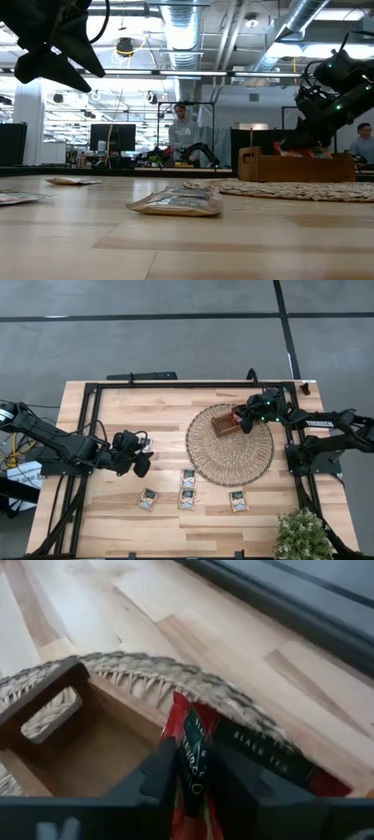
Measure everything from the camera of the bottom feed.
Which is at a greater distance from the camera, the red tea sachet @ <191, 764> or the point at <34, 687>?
The point at <34, 687>.
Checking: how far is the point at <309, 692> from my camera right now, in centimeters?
21.1 cm.
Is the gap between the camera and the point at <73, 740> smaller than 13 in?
Yes.
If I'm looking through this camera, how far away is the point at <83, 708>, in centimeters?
17.9 cm.
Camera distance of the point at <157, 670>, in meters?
0.234 m.
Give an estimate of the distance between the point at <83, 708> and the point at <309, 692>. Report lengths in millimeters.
177 mm.
